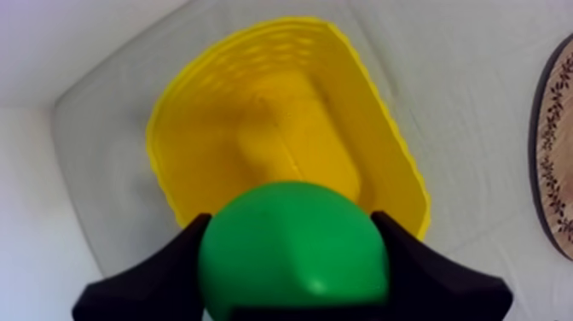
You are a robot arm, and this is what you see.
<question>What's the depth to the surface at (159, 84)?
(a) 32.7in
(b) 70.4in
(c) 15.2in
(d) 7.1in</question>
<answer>(c) 15.2in</answer>
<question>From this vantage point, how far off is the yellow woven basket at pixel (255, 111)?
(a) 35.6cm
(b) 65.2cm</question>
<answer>(a) 35.6cm</answer>
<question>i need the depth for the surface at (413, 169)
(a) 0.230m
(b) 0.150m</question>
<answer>(a) 0.230m</answer>
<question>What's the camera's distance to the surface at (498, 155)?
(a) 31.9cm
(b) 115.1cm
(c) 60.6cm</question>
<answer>(a) 31.9cm</answer>
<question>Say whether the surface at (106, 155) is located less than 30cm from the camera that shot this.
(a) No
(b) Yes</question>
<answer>(a) No</answer>
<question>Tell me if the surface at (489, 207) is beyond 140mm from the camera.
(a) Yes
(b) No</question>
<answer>(a) Yes</answer>
